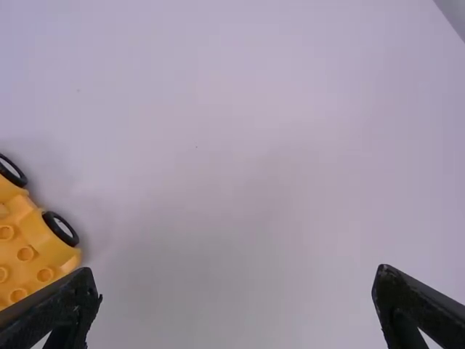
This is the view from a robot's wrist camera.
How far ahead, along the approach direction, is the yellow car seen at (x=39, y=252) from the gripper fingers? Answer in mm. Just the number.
53
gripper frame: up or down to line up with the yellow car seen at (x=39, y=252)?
down
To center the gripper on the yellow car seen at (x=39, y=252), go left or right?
left
